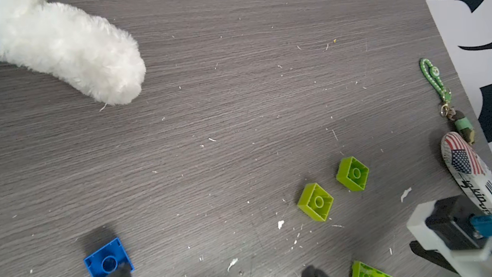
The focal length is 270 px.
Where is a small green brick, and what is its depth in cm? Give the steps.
Pixel: (352, 171)
Endpoints: (339, 165), (365, 183)
Apparent span = sqrt((365 - 339)^2 + (183 - 165)^2) = 32 px
Actual span: about 4.1 cm
Depth = focal length * actual span / apparent span = 270 * 4.1 / 32 = 34.6 cm
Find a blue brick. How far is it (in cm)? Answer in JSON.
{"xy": [110, 256], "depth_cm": 23.4}
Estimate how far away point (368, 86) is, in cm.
44.2
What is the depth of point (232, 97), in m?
0.342
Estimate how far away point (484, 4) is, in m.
0.537
